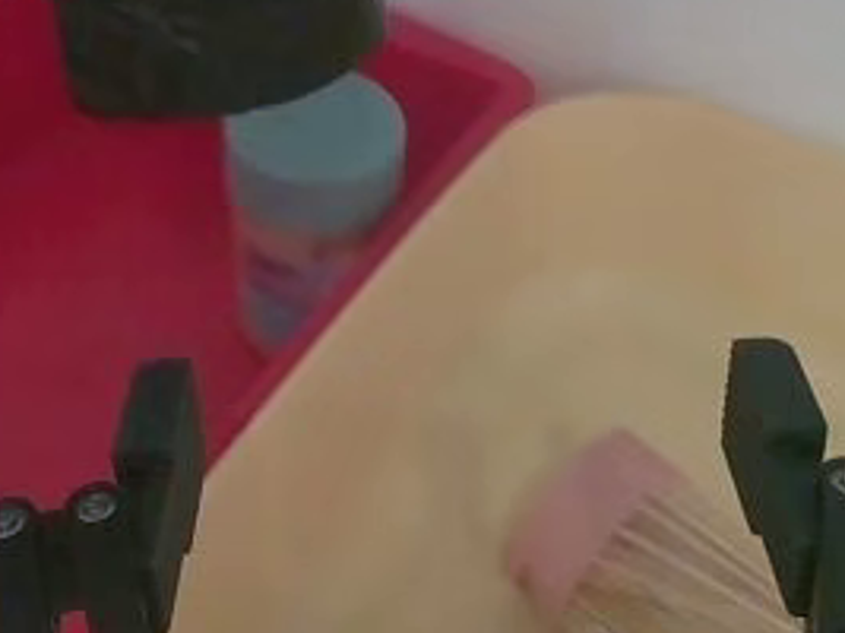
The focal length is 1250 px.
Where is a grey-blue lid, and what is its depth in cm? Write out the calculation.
Pixel: (314, 162)
Edge pixels: (229, 155), (403, 155)
Apparent size = 403 - 229 = 174 px
True size ≈ 4.6 cm
Distance from the camera = focal length · true size / apparent size = 1250 · 4.6 / 174 = 33.0 cm
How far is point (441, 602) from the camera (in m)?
0.33
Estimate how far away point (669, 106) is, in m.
0.37
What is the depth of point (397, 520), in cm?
34.5
